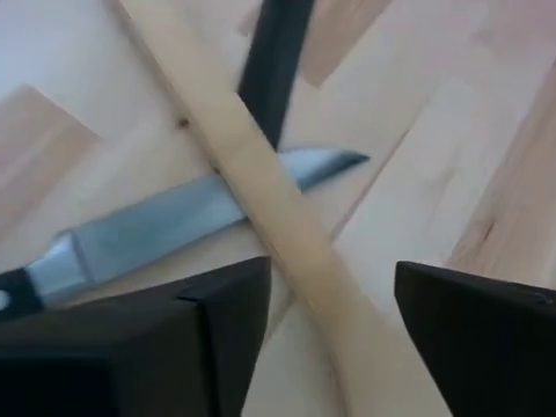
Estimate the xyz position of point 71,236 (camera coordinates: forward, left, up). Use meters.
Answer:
(0.136, 0.072, -0.010)

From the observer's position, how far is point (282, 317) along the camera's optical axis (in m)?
0.14

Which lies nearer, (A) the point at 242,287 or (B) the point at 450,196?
(A) the point at 242,287

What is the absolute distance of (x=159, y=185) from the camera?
0.15m

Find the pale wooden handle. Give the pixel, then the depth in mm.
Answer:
[270,220], 147 mm

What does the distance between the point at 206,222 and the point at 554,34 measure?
0.21m

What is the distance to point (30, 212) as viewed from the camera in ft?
0.46

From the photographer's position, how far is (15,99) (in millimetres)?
151

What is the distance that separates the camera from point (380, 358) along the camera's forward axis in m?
0.14

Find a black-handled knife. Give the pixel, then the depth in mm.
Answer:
(154, 236), 141 mm

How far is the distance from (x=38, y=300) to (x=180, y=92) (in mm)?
92

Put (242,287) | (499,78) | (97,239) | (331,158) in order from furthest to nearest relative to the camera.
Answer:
(499,78) > (331,158) > (97,239) > (242,287)

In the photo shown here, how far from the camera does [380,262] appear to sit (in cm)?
14.9

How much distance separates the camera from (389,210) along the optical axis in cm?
15.6

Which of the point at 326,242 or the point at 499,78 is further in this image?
the point at 499,78

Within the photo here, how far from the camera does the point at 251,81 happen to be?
16.5 cm

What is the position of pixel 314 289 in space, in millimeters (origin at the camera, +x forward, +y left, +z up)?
(142, -14, -31)

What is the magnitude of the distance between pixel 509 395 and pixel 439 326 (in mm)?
22

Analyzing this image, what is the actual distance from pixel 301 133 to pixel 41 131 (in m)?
0.10
